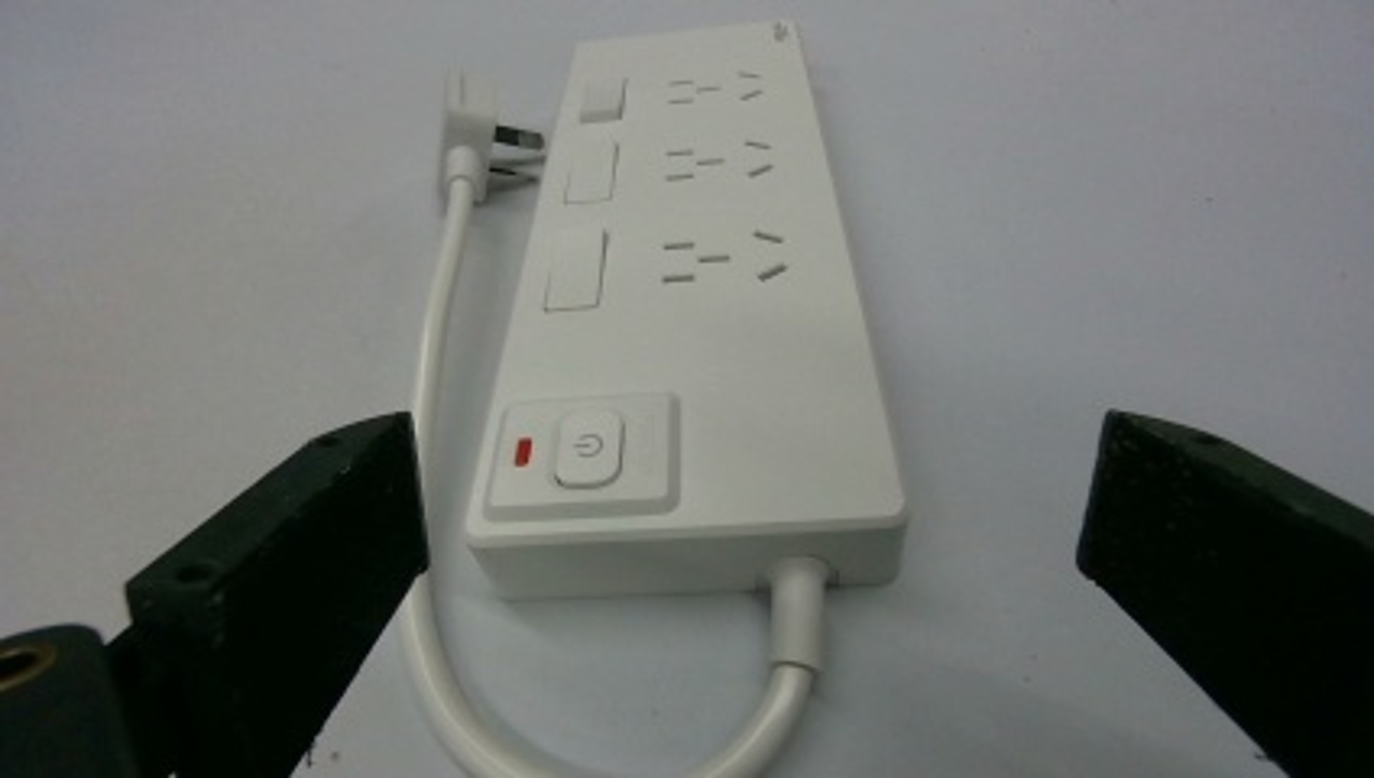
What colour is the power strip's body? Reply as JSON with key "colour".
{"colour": "white"}
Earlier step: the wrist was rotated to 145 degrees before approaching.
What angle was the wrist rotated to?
145 degrees
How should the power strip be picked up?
By its body, not the cable
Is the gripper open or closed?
The gripper is open.
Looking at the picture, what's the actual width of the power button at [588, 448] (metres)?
0.012m
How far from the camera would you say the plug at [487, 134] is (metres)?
0.229m
